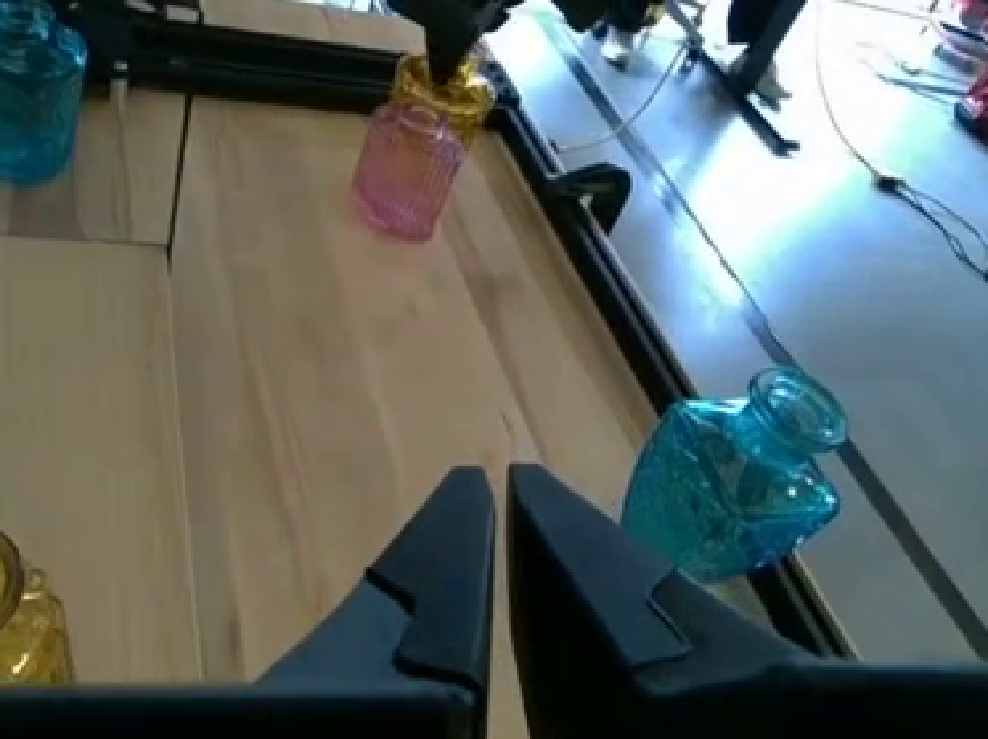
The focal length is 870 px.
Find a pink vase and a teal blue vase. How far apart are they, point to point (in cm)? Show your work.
Pink vase: pixel (414, 152), depth ≈ 56.5 cm
Teal blue vase: pixel (732, 499), depth ≈ 38.9 cm
Offset in the image plane ≈ 24.4 cm
Depth offset = 56.5 − 38.9 = 17.6 cm
Straight-line distance = √(offset in the image plane² + depth offset²) = √(24.4² + 17.6²) = 30.1 cm
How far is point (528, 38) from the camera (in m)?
3.20
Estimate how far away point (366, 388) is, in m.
0.49
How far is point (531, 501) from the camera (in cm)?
9.2
